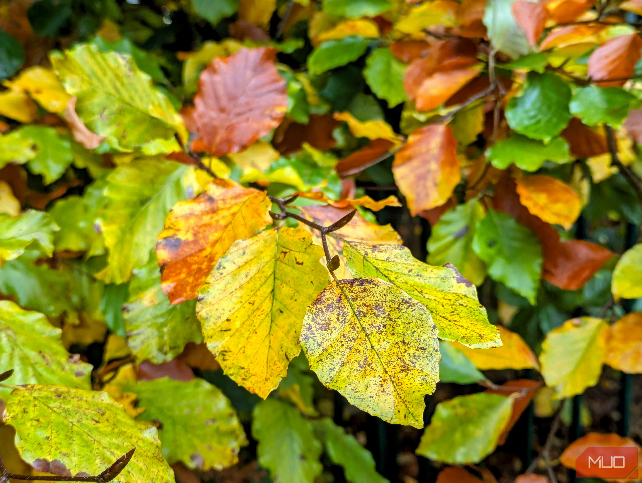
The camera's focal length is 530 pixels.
viewer distance to the red-brown leaf at (237, 101)	12.7 in
the orange leaf at (206, 234)-point (172, 386) closer to camera	the orange leaf at (206, 234)
the yellow leaf at (260, 305) distance from viewpoint	8.6 in
the sunlit leaf at (373, 347) depth	7.8 in
